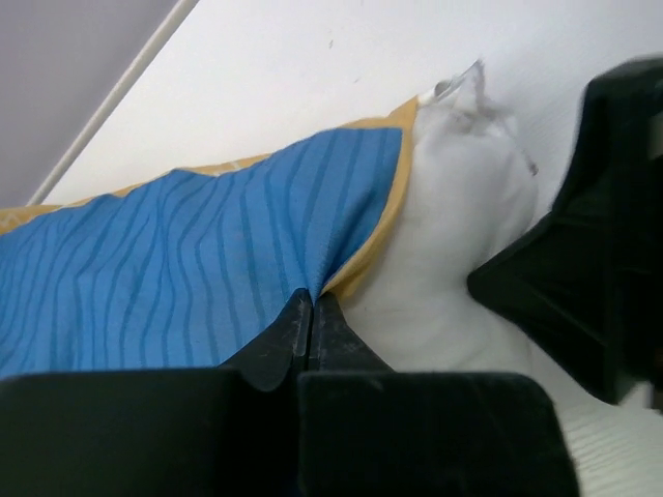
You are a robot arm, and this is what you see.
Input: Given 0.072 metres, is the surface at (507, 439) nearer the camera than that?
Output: Yes.
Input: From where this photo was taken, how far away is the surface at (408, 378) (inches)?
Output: I'd estimate 1.3 inches.
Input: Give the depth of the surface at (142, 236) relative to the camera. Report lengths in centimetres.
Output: Roughly 24.2 centimetres from the viewpoint.
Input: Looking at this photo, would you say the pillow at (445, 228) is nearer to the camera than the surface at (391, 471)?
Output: No.
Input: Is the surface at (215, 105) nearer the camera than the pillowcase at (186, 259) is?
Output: No.
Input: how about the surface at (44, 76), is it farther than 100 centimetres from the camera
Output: No.
